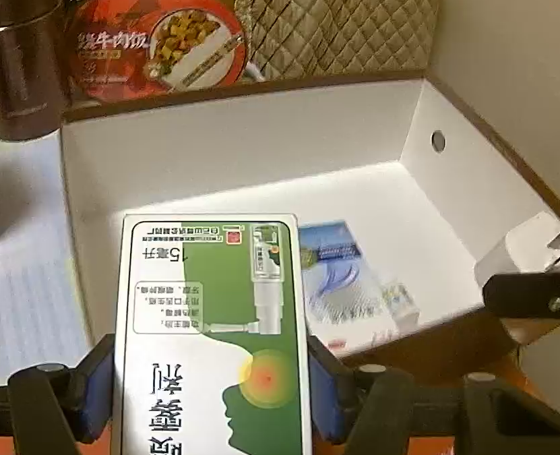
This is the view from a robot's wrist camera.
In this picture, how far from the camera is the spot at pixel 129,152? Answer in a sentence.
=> The distance from the camera to the spot at pixel 129,152 comes out to 39 centimeters.
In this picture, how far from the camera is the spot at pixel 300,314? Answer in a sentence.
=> The distance from the camera to the spot at pixel 300,314 comes out to 14 centimeters.
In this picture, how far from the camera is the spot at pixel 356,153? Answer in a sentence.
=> The distance from the camera to the spot at pixel 356,153 comes out to 50 centimeters.
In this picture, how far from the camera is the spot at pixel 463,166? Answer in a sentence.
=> The distance from the camera to the spot at pixel 463,166 comes out to 44 centimeters.
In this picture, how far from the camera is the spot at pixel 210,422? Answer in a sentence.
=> The distance from the camera to the spot at pixel 210,422 comes out to 12 centimeters.
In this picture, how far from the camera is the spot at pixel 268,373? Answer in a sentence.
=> The distance from the camera to the spot at pixel 268,373 comes out to 13 centimeters.
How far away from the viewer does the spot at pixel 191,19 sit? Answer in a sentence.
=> The distance from the camera to the spot at pixel 191,19 comes out to 52 centimeters.
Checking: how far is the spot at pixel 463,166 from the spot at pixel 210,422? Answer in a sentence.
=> The direct distance between the spot at pixel 463,166 and the spot at pixel 210,422 works out to 39 centimeters.
